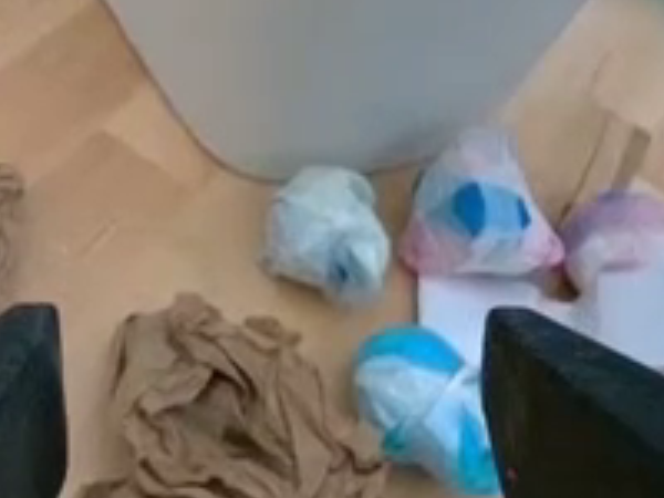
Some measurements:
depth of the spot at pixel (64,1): 0.424 metres.
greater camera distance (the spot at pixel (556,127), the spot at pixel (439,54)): The spot at pixel (556,127).
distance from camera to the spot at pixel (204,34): 0.376 metres.
